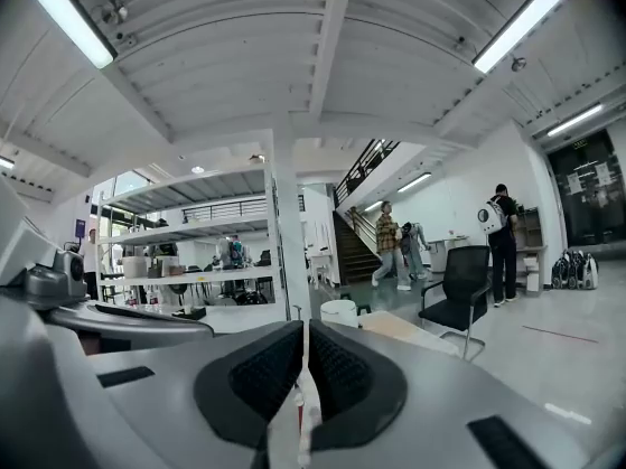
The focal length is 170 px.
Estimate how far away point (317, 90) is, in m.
1.389
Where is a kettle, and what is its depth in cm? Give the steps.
Position in the image: (337, 311)
Edges: (320, 313), (356, 313)
Size in pixels = 356 - 320 = 36 px
Physical size ≈ 12.7 cm
Depth = focal length · physical size / size in pixels = 170 · 12.7 / 36 = 60.0 cm
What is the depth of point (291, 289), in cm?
166.0
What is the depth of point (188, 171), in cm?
573.3
